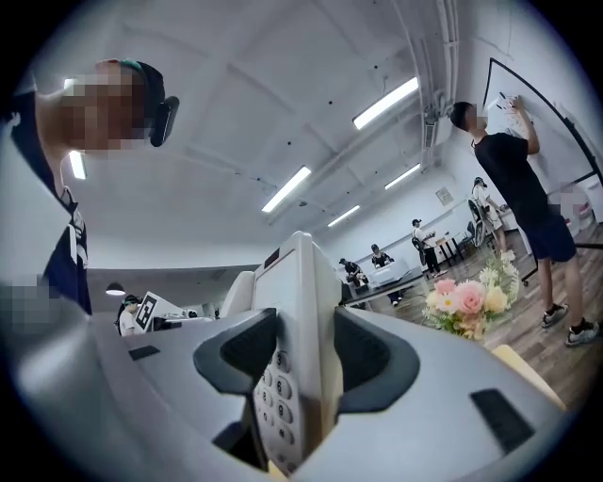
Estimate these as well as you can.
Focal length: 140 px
Operator: farther from camera: the spot at <406, 302> than the spot at <206, 154>? Format: JSON
Robot: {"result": true}
Operator: Calculate the distance from the spot at <202, 198> to the spot at <206, 154>. I need it in metres. Format: JSON
Robot: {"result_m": 1.19}
Operator: Compared with the spot at <320, 108>, is the spot at <233, 215> closer to the camera? Format: JSON
Robot: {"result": false}
